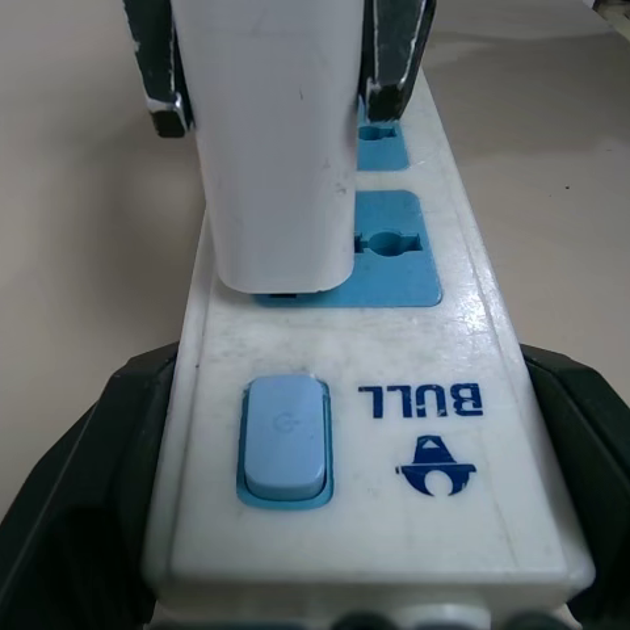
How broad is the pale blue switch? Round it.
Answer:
1 centimetre
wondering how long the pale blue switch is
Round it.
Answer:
2 centimetres
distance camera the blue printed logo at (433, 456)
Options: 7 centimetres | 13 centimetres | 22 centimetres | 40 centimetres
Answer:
7 centimetres
